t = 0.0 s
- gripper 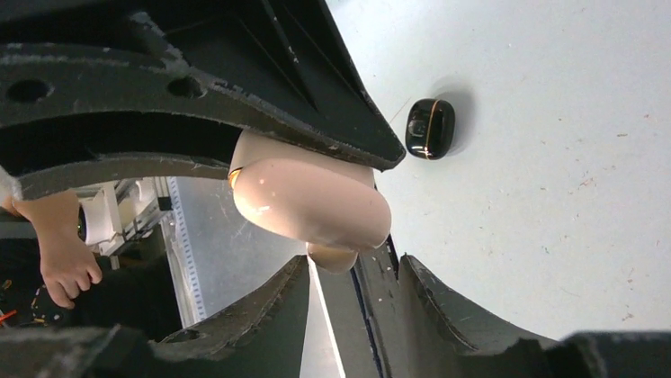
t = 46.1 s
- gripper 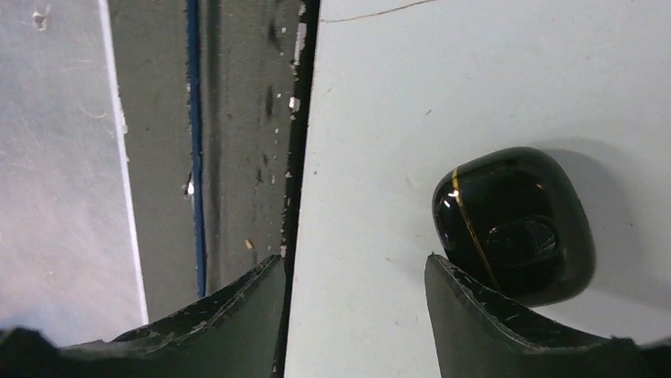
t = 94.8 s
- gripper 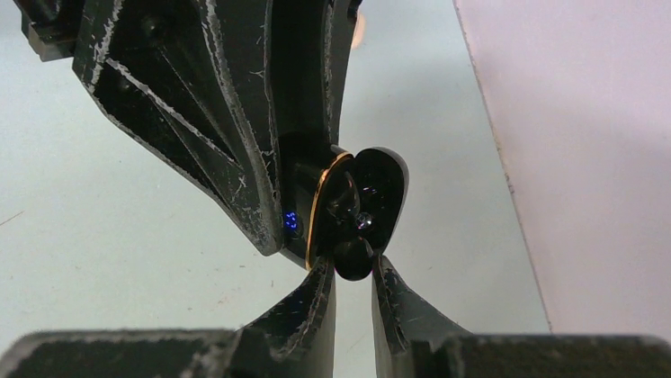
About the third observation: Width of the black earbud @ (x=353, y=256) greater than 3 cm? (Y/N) N
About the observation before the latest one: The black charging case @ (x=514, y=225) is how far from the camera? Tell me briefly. Around 11.8 cm.
